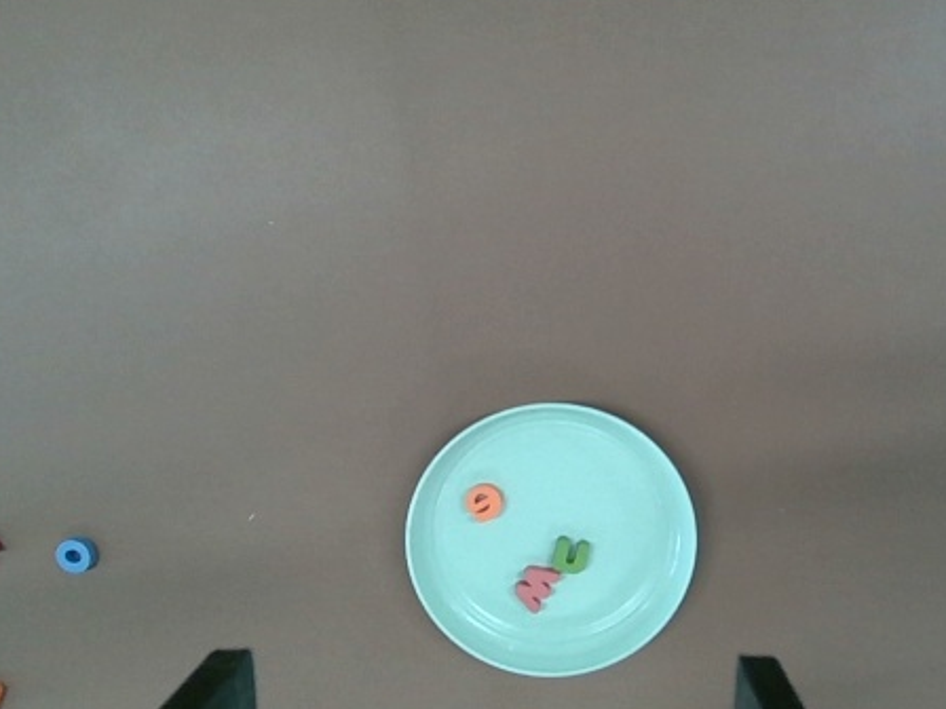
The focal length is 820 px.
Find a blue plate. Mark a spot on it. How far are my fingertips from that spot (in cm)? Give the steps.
Where the fingertips would meet: at (502, 674), depth ≈ 16.4 cm
Blue plate: at (577, 473), depth ≈ 56.7 cm
Forward = object depth - fingertip depth = 56.7 - 16.4 = 40.3 cm
Right of the fingertips ≈ 2.6 cm
Down from the fingertips ≈ 0.7 cm
Distance = √(forward² + right² + down²) = √(40.3² + 2.6² + 0.7²) = 40.4 cm
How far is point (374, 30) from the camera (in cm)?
52.1
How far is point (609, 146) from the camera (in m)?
0.532
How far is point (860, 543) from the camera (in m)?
0.580
